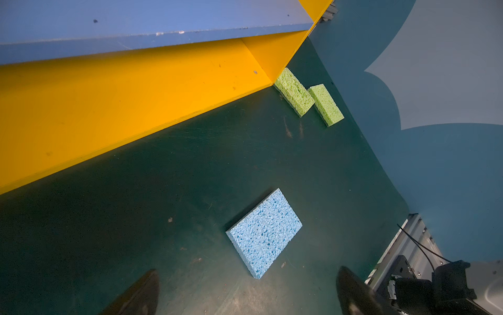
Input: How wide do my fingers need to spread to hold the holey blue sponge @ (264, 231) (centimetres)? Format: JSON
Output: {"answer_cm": 7.5}
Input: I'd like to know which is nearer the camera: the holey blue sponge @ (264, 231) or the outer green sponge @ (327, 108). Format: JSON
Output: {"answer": "holey blue sponge"}
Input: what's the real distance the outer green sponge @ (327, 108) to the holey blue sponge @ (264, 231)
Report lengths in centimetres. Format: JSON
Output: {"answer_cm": 37.2}
